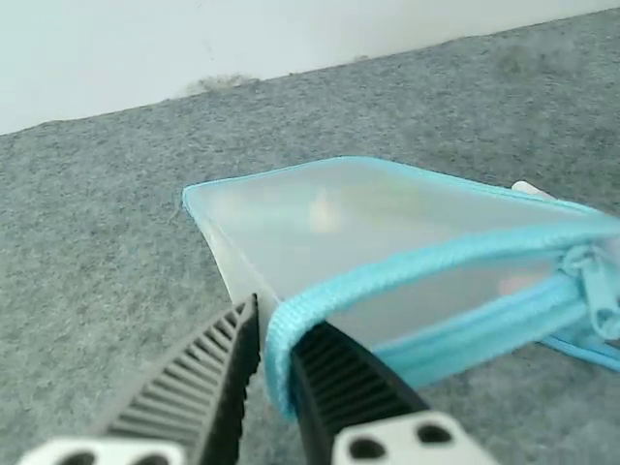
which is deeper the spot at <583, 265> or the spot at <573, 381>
The spot at <573, 381> is further away.
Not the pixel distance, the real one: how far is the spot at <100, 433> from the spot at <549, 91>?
roughly 0.335 metres
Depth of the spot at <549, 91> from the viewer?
0.305 metres, roughly.
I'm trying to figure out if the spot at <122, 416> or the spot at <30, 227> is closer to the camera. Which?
Going with the spot at <122, 416>.
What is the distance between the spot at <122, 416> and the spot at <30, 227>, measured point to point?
The distance is about 0.235 metres.
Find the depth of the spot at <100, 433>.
It's about 0.077 metres away.
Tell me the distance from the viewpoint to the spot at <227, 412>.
Estimated at 0.089 metres.
